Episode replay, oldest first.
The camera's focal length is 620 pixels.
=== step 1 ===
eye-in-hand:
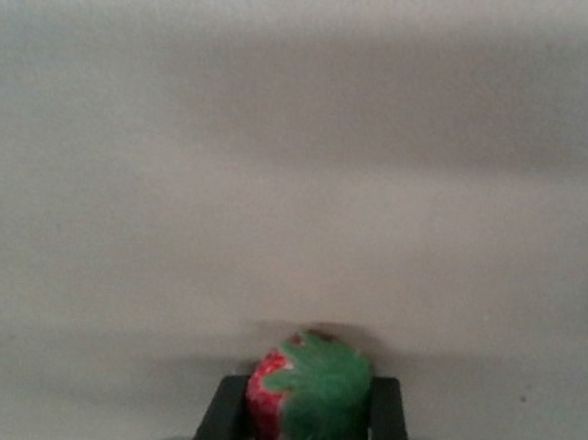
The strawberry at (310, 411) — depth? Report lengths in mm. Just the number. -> 143
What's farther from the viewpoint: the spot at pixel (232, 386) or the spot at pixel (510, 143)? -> spot at pixel (232, 386)
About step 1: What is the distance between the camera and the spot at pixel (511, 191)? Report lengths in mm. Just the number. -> 139
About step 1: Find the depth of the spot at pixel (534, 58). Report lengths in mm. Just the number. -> 128
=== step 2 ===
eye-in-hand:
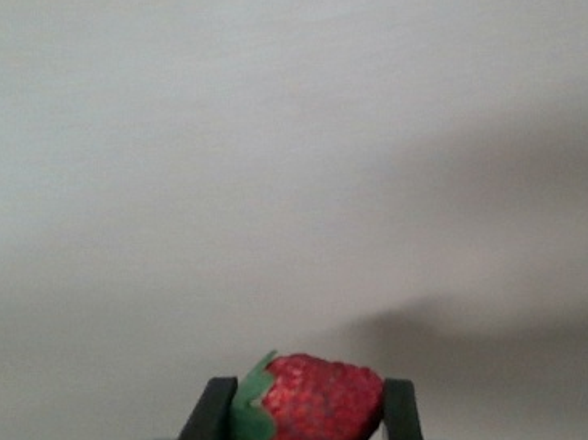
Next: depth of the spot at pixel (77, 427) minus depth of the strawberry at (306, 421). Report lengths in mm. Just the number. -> 121
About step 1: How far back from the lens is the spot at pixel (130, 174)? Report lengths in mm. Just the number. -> 149
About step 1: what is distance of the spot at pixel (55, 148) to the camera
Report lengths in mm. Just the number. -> 149
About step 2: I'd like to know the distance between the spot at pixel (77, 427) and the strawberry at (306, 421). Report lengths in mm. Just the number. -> 153
